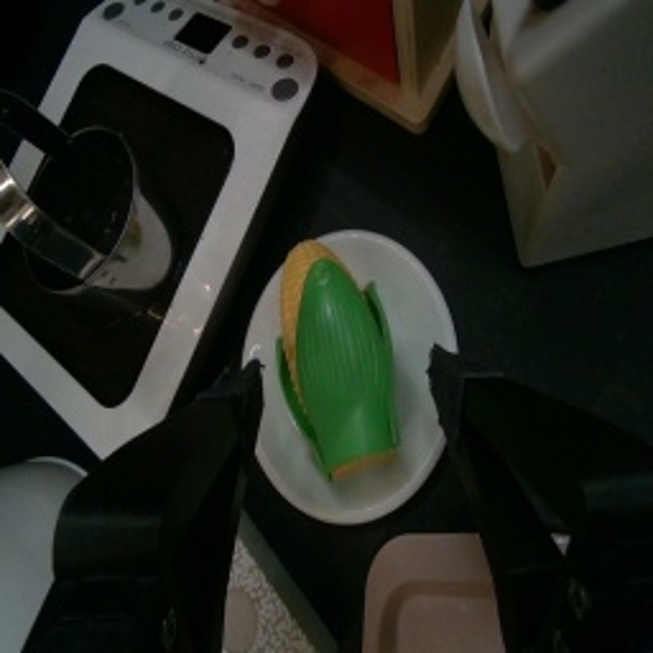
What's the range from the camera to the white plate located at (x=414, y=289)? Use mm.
approximately 183 mm
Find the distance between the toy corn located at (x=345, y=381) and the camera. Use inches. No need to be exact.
approximately 6 in
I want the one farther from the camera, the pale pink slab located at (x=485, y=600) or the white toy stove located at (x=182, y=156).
the white toy stove
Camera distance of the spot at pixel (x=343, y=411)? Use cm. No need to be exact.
approximately 15 cm
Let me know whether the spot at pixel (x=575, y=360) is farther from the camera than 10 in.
no
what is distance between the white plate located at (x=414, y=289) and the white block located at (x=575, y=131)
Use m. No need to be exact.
approximately 0.09 m
